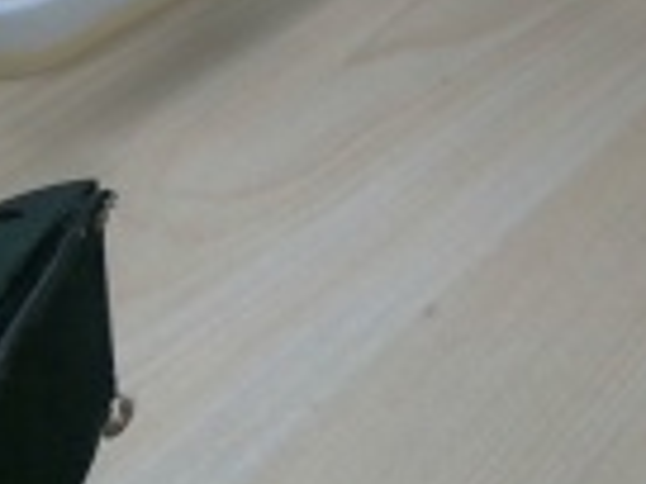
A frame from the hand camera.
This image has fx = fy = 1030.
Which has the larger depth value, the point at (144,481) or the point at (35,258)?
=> The point at (144,481)
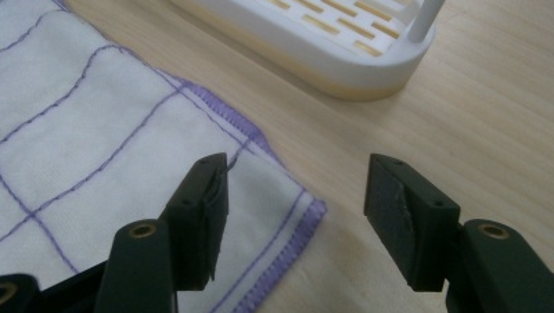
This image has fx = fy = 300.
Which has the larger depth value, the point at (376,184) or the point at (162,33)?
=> The point at (162,33)
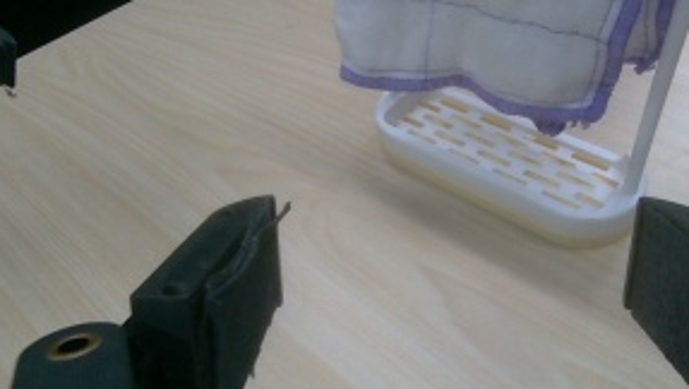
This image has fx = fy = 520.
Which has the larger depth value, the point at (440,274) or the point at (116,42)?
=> The point at (116,42)
